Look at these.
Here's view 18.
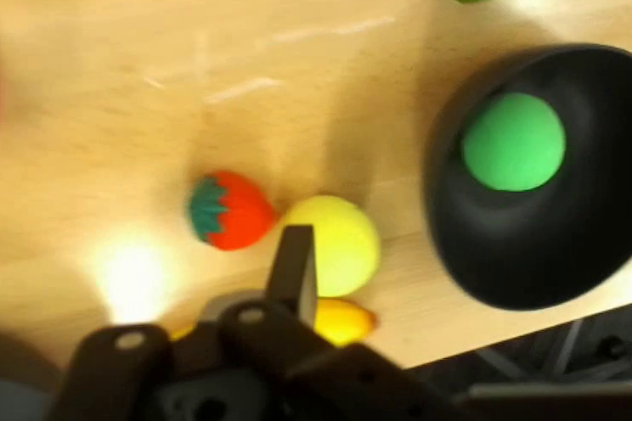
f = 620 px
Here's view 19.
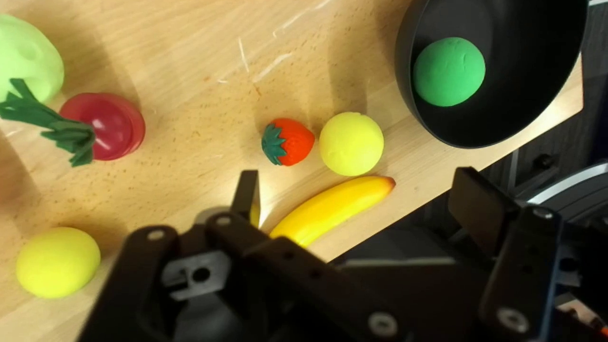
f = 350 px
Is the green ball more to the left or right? right
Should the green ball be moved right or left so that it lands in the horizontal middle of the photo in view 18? left
